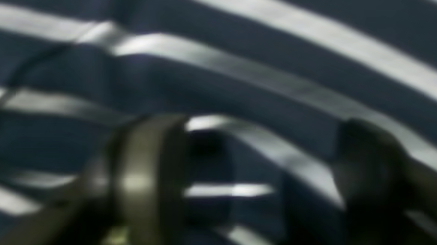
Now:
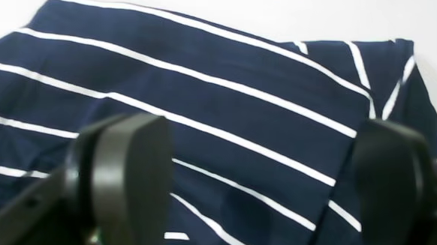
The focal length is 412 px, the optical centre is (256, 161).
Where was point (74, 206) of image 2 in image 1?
on the gripper
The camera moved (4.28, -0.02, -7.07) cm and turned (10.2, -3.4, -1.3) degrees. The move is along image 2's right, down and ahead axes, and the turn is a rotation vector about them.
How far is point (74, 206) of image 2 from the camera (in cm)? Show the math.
Same point in image 1: it moves with the camera, so can't triangulate
Depth ≈ 7.8 cm
